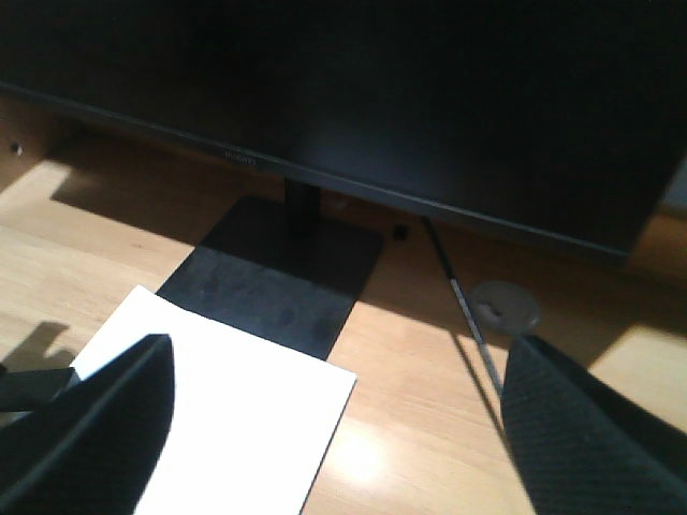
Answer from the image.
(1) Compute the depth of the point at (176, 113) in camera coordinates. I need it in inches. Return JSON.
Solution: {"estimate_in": 15.6}
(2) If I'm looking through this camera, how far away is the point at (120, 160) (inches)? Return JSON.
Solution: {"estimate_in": 25.9}
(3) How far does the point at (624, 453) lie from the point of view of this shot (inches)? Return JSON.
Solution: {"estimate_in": 3.0}
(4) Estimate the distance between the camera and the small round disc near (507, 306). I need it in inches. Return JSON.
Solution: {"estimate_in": 19.8}
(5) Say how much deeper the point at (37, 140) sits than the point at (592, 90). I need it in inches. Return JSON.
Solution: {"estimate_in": 13.8}
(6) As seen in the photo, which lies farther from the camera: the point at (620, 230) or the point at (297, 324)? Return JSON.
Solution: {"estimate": "point at (297, 324)"}
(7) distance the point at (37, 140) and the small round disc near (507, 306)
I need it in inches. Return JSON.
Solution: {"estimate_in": 21.7}
